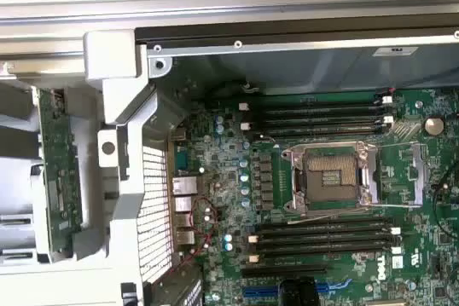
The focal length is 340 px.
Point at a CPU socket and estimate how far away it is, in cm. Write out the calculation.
Location: (333, 174)
Endpoints: (292, 180), (372, 174)
Apparent span = sqrt((372 - 292)^2 + (180 - 174)^2) = 80 px
Actual span ≈ 8.5 cm
Distance = focal length * actual span / apparent span = 340 * 8.5 / 80 = 36.1 cm
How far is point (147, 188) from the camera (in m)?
0.270
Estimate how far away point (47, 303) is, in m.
0.381
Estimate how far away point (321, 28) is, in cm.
20.6
